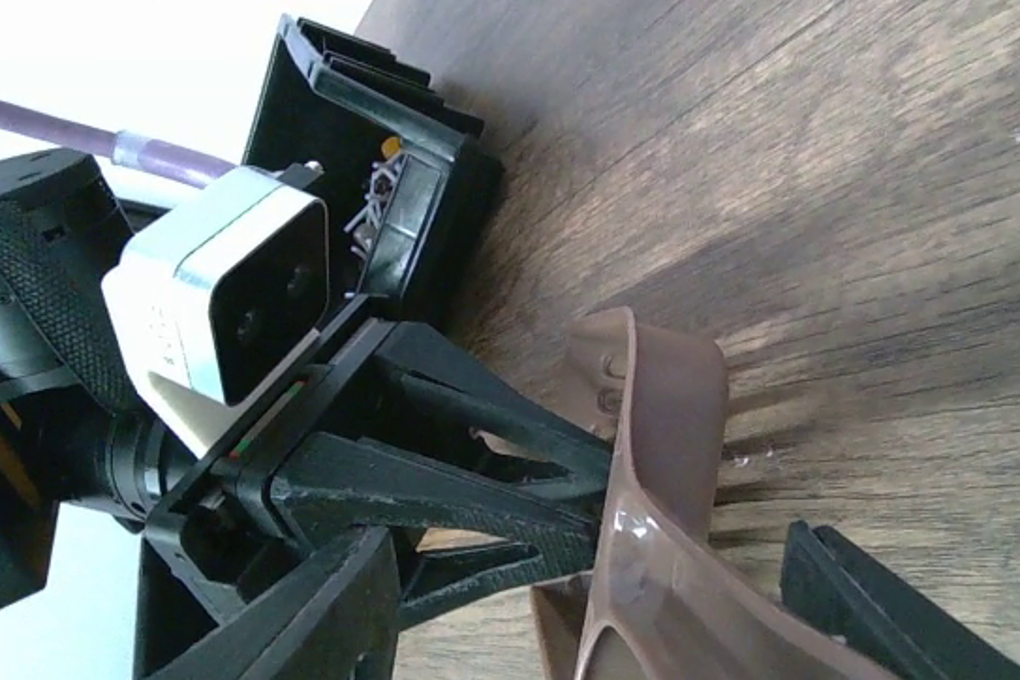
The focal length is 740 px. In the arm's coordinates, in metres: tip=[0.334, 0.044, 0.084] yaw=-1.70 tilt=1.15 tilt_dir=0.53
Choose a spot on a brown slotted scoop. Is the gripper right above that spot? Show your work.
Brown slotted scoop: at (665, 628)
Spot straight below the gripper: (680, 570)
Offset right in the picture ≈ -0.001 m
Offset up in the picture ≈ -0.007 m
Picture right, in the arm's axes = (cos(yaw), sin(yaw)) = (cos(-1.70), sin(-1.70)) = (-0.129, -0.992)
Picture up, in the arm's axes = (-sin(yaw), cos(yaw)) = (0.992, -0.129)
Move = offset right × picture right + offset up × picture up = -0.001 × (-0.129, -0.992) + (-0.007) × (0.992, -0.129) = (-0.007, 0.002) m
New position = tip + move = (0.334, 0.044) + (-0.007, 0.002) = (0.327, 0.046) m
Length of the move = √((-0.007)² + 0.002²) = 0.007 m
Lined up (within 0.02 m)? 0.007 < 0.02, so yes
